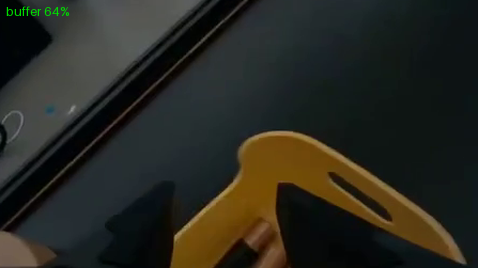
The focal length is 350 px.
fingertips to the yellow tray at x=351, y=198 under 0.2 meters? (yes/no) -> Yes
